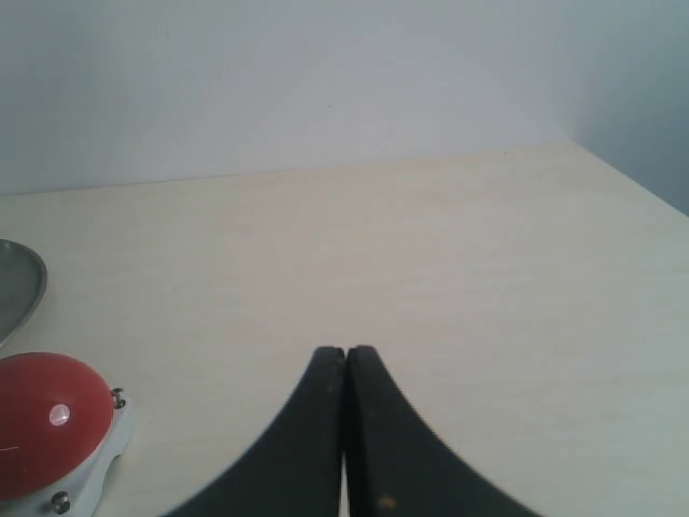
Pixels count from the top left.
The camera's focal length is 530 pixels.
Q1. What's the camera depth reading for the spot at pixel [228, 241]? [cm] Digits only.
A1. 54.7

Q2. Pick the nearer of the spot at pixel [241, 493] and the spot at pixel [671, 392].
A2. spot at pixel [241, 493]

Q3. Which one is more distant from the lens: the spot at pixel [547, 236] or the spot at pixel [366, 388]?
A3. spot at pixel [547, 236]

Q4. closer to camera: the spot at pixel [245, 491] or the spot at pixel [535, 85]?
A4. spot at pixel [245, 491]

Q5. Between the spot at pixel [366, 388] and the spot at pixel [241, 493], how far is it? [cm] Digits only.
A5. 3.5

